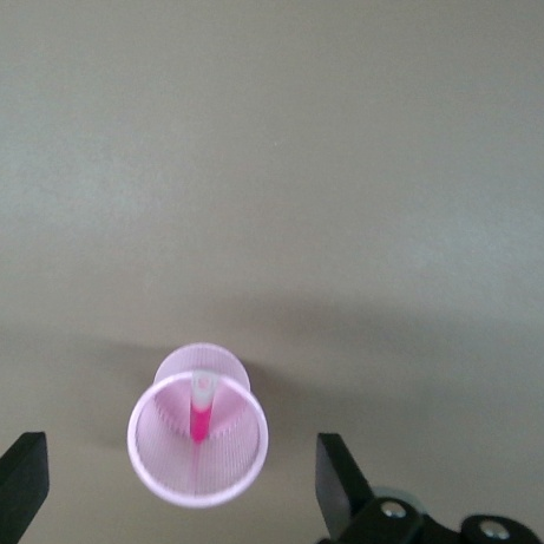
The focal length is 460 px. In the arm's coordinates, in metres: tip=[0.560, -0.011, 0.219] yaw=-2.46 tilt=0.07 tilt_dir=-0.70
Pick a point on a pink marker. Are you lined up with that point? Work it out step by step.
Pink marker: at (203, 380)
Where the gripper would land: (197, 384)
Offset right in the picture: about 0.005 m
Offset up in the picture: about 0.003 m
Picture right, in the arm's axes = (cos(yaw), sin(yaw)) = (cos(-2.46), sin(-2.46)) = (-0.777, -0.630)
Picture up, in the arm's axes = (-sin(yaw), cos(yaw)) = (0.630, -0.777)
Move = offset right * picture right + offset up * picture up = 0.005 * (-0.777, -0.630) + 0.003 * (0.630, -0.777) = (-0.002, -0.005) m
Target = tip + move = (0.560, -0.011) + (-0.002, -0.005) = (0.558, -0.016) m
Distance to move = sqrt((-0.002)^2 + (-0.005)^2) = 0.005 m
Lined up (within 0.02 m)? 0.005 < 0.02, so yes
